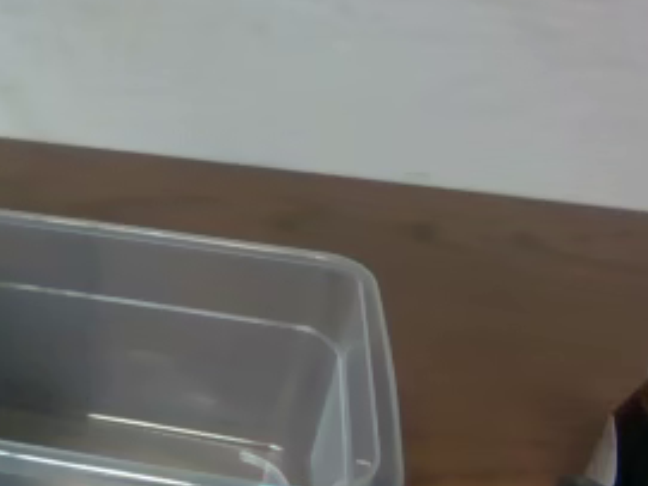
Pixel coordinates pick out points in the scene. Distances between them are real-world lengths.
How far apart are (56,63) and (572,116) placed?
0.386 m

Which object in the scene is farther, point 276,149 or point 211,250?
point 276,149

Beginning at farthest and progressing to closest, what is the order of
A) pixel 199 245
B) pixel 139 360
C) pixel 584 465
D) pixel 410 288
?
1. pixel 410 288
2. pixel 584 465
3. pixel 139 360
4. pixel 199 245

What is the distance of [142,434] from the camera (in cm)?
34.0

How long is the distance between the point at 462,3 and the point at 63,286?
37.9 cm

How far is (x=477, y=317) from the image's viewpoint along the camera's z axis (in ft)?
1.559

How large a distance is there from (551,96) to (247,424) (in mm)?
377

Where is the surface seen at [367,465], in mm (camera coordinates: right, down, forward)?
(11, 62, 222)

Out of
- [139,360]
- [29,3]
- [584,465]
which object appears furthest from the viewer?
[29,3]

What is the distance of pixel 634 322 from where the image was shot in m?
0.501

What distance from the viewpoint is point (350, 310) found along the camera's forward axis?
307mm

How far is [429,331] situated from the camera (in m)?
0.454

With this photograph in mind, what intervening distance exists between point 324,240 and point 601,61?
240 millimetres

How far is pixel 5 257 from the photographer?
303mm

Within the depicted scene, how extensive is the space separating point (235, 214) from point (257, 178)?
0.065 m

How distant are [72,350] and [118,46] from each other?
31.7 cm

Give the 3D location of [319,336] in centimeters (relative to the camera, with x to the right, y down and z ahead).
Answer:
(-0.3, 3.8, 32.0)

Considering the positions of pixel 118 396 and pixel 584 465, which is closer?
pixel 118 396

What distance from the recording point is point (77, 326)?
12.53 inches

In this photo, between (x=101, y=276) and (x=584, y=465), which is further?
(x=584, y=465)

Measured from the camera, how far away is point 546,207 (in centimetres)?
62.9

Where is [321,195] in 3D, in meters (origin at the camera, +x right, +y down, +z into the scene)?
(-0.004, -0.035, 0.589)

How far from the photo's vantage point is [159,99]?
0.590 m
